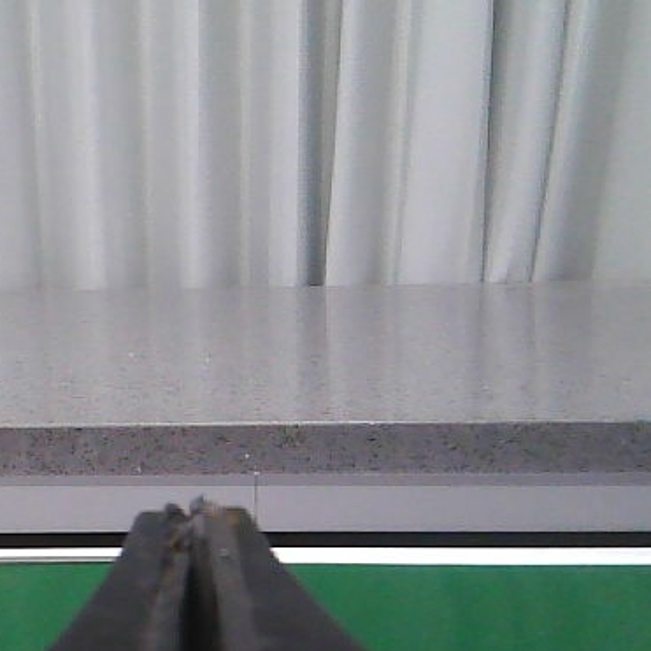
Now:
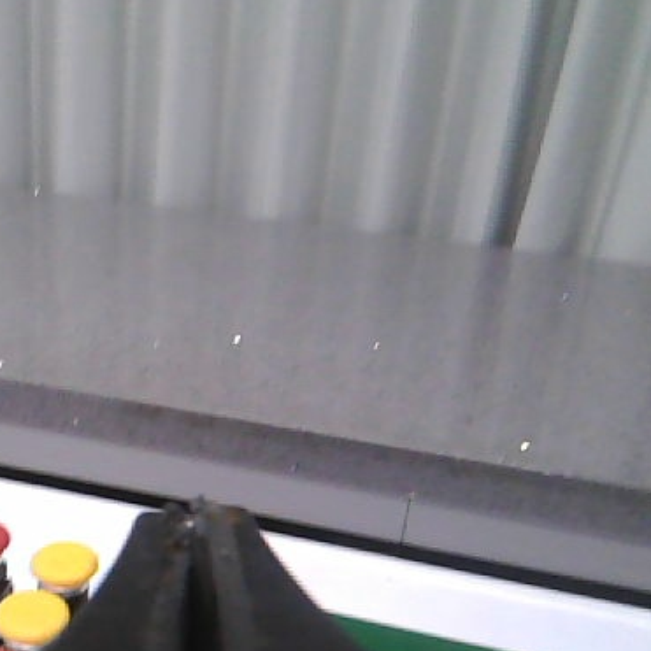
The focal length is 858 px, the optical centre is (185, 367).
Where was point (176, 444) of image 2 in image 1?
[19, 467]
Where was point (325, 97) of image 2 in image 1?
[133, 170]
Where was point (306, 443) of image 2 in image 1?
[148, 439]
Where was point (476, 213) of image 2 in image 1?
[288, 260]
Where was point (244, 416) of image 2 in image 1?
[84, 424]
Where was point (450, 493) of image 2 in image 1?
[293, 464]
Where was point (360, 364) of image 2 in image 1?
[194, 373]
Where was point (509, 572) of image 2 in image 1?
[363, 535]
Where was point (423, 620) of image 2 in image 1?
hidden
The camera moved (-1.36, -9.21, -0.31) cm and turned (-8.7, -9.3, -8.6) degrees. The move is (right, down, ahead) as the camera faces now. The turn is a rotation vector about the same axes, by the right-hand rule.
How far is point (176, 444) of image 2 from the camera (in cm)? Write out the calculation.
In image 1: (19, 467)
Lens distortion: small
Without the rotation = (19, 467) rotated by (8.7, 9.3, 8.6) degrees = (157, 321)
Disparity in y = 321 - 444 = -123 px
Pixels from centre = 321 - 367 = -46 px
Depth = (focal length * move down - pixels from centre * move ahead) / disparity = (858 * (-9.21) - (-46) * (-0.31)) / (-123) = (-7902.18 - 14.26) / (-123) = -7916.44 / (-123) = 64.4 cm
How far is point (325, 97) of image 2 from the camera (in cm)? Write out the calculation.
In image 1: (133, 170)
Lens distortion: small
Without the rotation = (133, 170) rotated by (8.7, 9.3, 8.6) degrees = (315, 30)
Disparity in y = 30 - 97 = -67 px
Pixels from centre = 30 - 367 = -337 px
Depth = (focal length * move down - pixels from centre * move ahead) / disparity = (858 * (-9.21) - (-337) * (-0.31)) / (-67) = (-7902.18 - 104.47) / (-67) = -8006.65 / (-67) = 119.5 cm
